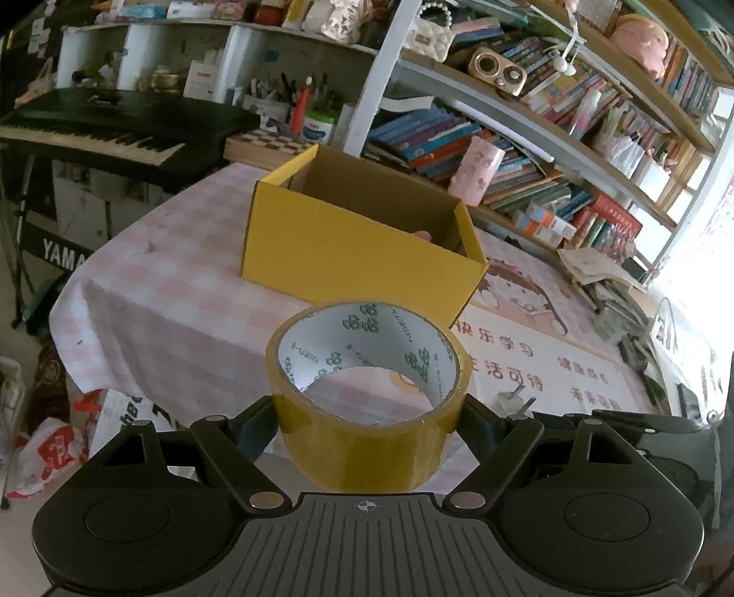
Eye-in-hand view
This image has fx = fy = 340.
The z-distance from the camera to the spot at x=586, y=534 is 4.2 centimeters.
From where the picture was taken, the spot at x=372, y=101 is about 64.7 centimeters away.
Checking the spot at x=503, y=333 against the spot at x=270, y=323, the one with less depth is the spot at x=270, y=323.
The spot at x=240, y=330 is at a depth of 30.8 centimeters.
